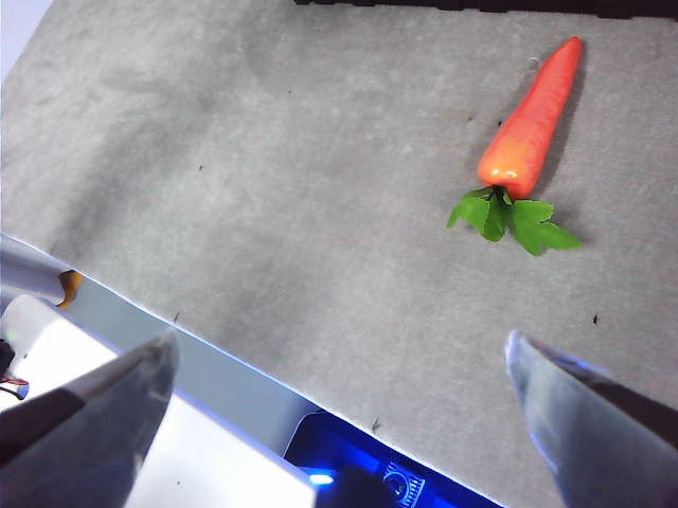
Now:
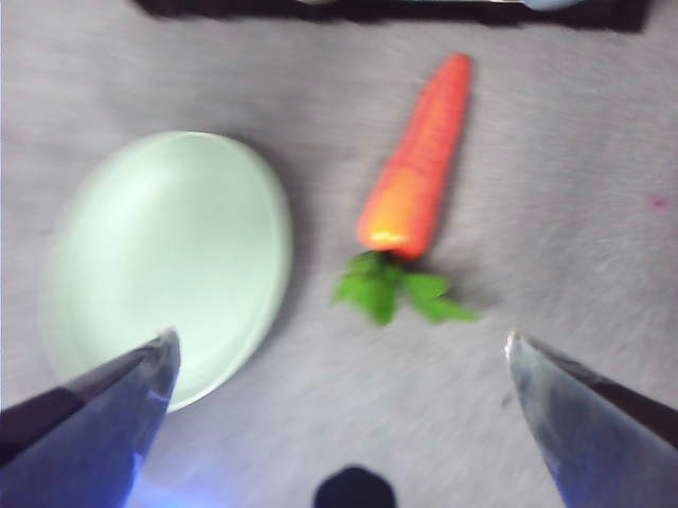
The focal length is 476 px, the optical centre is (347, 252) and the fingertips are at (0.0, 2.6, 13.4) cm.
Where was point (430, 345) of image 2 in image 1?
[530, 271]
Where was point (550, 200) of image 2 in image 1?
[649, 159]
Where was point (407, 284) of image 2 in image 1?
[517, 212]
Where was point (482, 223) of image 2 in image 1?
[584, 175]
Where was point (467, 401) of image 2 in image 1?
[559, 318]
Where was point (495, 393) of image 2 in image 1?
[584, 313]
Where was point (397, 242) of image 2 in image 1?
[511, 179]
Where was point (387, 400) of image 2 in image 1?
[486, 313]
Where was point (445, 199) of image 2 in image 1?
[552, 154]
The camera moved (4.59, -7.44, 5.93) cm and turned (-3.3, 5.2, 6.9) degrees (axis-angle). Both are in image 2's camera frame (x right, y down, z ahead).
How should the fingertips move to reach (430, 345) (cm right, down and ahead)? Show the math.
In image 1: (530, 271)
Lens distortion: small
Without the rotation = (530, 271) rotated by (3.3, -5.2, -6.9) degrees = (481, 225)
Parallax in y = 225 − 345 = -120 px
Pixels from centre = 225 − 252 = -27 px
Depth = (focal length × move down − pixels from centre × move ahead) / parallax = (476 × (-7.44) − (-27) × 5.93) / (-120) = (-3541.44 − (-160.11)) / (-120) = -3381.33 / (-120) = 28.2 cm
Right of the camera = (x − centre x) × depth / focal length = (430 − 347) × 28.2 / 476 = 4.9 cm
Down from the camera = (y − centre y) × depth / focal length = (345 − 252) × 28.2 / 476 = 5.5 cm
Offset = (right, down, depth) − fingertips = (4.9, 5.5, 28.2) − (0.0, 2.6, 13.4) = (4.9, 2.9, 14.8) cm
Between the fingers? no
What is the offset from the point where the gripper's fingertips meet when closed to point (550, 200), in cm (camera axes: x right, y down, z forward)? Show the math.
In image 1: (649, 159)
Lens distortion: small
Without the rotation = (649, 159) rotated by (3.3, -5.2, -6.9) degrees = (581, 104)
Parallax in y = 104 − 200 = -96 px
Pixels from centre = 104 − 252 = -148 px
Depth = (focal length × move down − pixels from centre × move ahead) / parallax = (476 × (-7.44) − (-148) × 5.93) / (-96) = (-3541.44 − (-877.64)) / (-96) = -2663.8 / (-96) = 27.7 cm
Right of the camera = (x − centre x) × depth / focal length = (550 − 347) × 27.7 / 476 = 11.8 cm
Down from the camera = (y − centre y) × depth / focal length = (200 − 252) × 27.7 / 476 = -3.0 cm
Offset = (right, down, depth) − fingertips = (11.8, -3.0, 27.7) − (0.0, 2.6, 13.4) = (11.8, -5.6, 14.3) cm
Between the fingers? no
